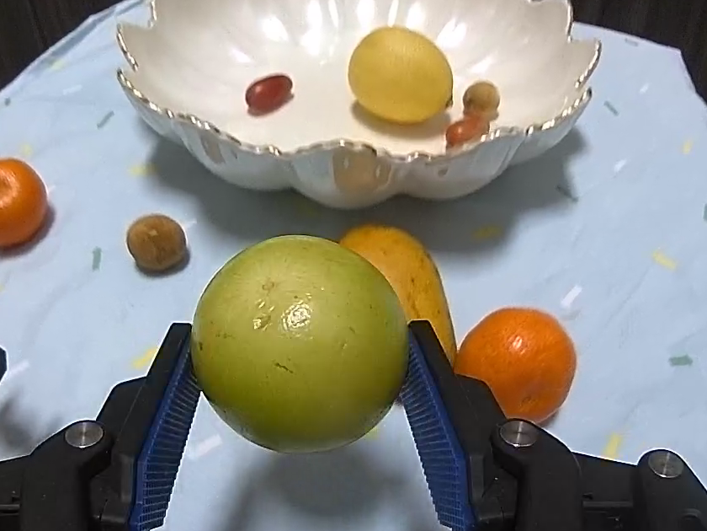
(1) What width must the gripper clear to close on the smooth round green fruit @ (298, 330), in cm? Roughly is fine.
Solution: 4
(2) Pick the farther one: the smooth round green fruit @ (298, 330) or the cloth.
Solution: cloth
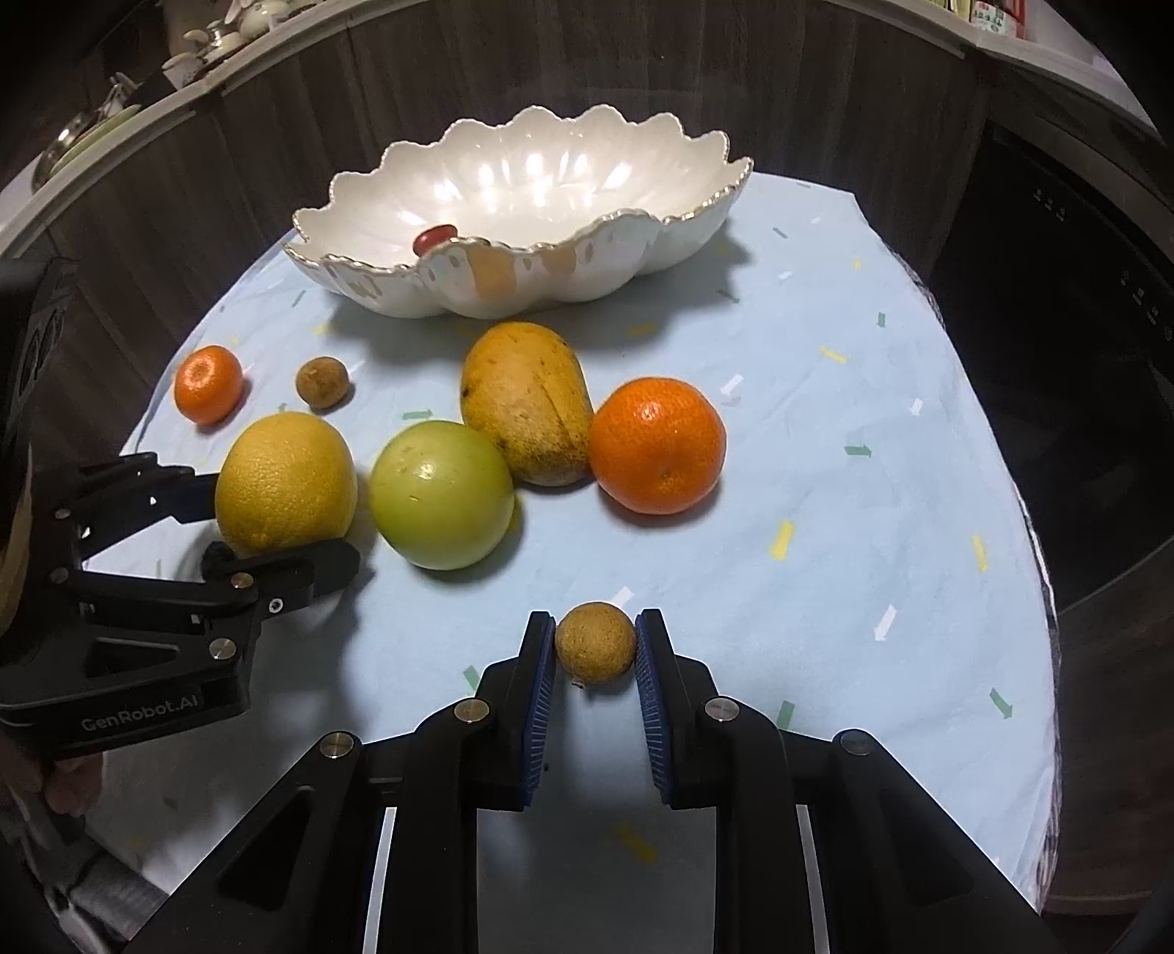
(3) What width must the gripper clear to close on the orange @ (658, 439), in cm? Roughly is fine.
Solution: 4
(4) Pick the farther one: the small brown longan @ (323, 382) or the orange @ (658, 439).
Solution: small brown longan
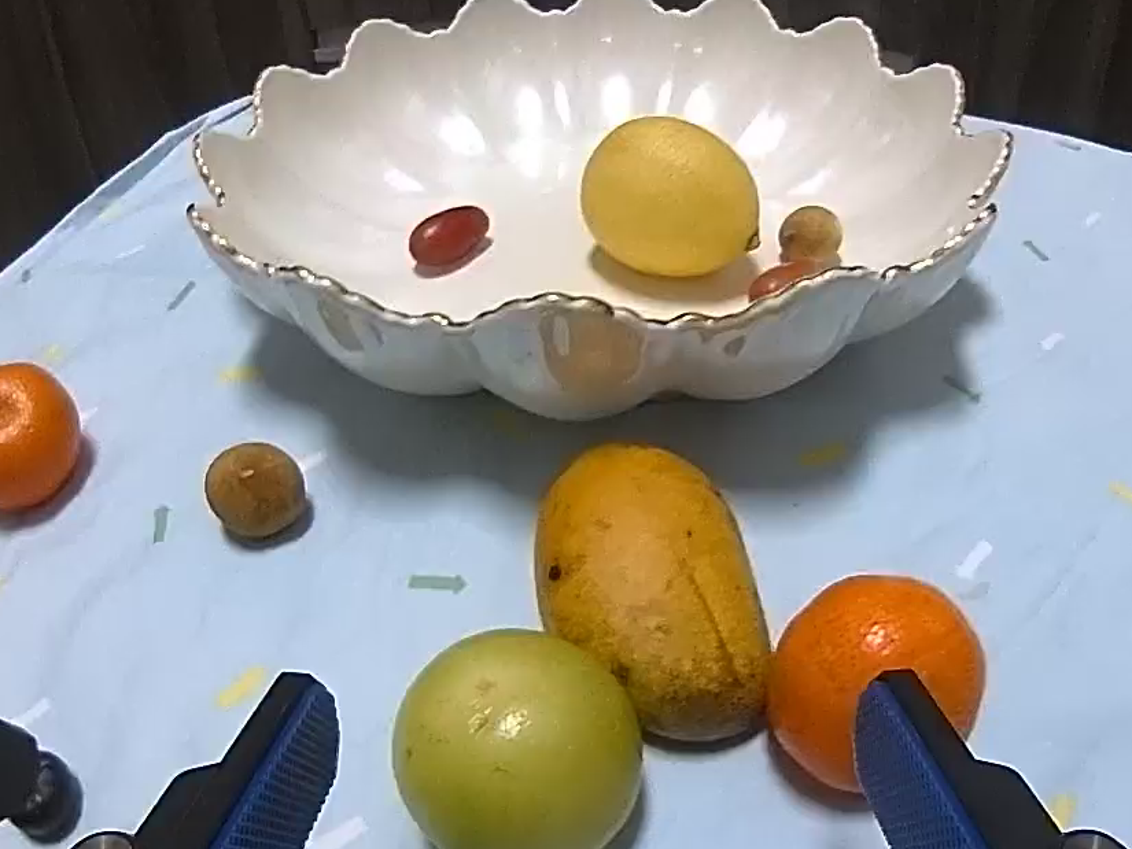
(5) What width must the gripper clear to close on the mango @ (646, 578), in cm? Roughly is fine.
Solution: 5
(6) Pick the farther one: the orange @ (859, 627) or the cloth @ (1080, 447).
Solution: cloth
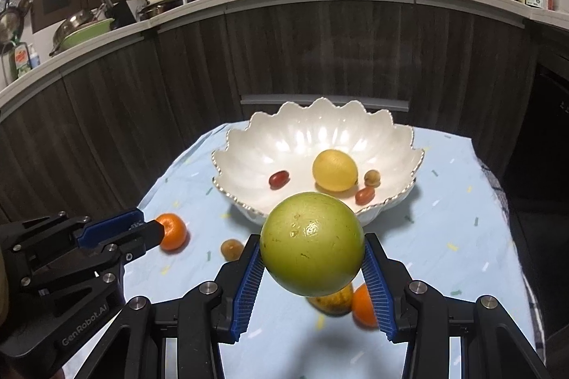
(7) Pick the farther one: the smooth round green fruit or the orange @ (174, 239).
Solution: orange
